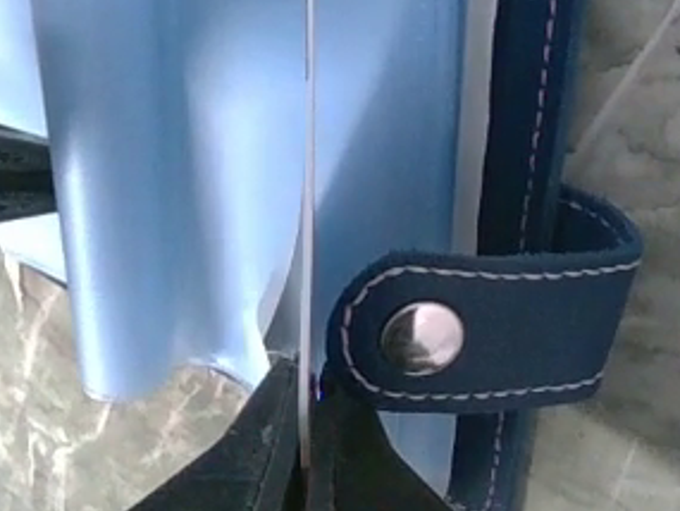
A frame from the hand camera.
point (89,452) distance from viewpoint - 10.2 in
point (130,282) distance from viewpoint - 7.3 in
point (588,10) distance from viewpoint - 5.1 in
